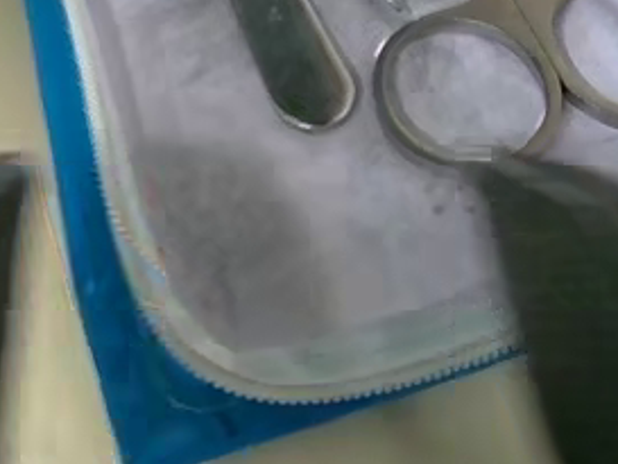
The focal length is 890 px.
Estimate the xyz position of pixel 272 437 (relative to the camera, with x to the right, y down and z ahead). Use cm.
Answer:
(-0.5, 2.4, 10.9)

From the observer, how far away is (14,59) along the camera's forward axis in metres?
0.14

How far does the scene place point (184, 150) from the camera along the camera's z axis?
12.3 centimetres

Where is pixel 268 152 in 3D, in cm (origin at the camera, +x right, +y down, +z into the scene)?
(-0.6, -1.1, 12.4)

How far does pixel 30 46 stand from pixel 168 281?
5.7cm

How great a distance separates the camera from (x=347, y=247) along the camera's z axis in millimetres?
117

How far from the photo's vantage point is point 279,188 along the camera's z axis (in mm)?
122

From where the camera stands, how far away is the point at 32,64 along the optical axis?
14.2 centimetres

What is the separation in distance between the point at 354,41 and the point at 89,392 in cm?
6.2

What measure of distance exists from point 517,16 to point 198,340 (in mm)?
66

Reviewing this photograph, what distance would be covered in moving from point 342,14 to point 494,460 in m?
0.07

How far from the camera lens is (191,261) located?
0.380 feet

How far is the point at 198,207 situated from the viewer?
120 mm

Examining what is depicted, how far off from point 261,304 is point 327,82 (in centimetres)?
3.4

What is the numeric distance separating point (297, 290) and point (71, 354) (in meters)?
0.03

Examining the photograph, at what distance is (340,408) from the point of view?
11.0 cm

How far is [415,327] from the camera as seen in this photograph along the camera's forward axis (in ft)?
0.36

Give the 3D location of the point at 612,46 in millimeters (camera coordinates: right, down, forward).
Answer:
(41, -26, 128)
